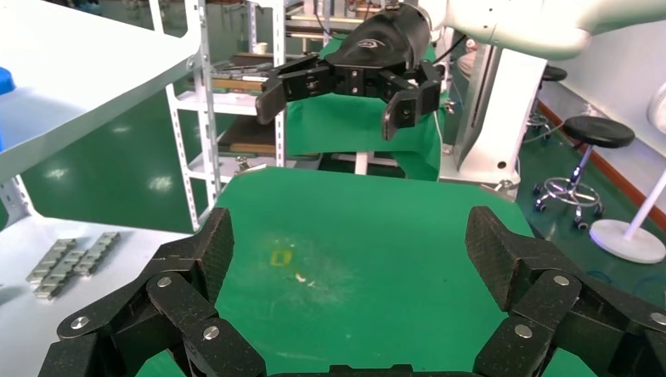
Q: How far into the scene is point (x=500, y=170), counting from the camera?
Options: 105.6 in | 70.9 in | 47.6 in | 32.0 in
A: 70.9 in
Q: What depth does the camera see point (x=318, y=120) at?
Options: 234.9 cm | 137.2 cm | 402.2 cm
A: 137.2 cm
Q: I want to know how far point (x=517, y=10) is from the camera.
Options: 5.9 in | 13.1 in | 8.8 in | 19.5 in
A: 19.5 in
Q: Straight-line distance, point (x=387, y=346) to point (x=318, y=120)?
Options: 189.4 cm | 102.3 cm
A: 102.3 cm
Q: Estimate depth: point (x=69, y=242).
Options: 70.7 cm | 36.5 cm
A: 70.7 cm
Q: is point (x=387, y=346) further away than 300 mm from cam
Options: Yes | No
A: Yes
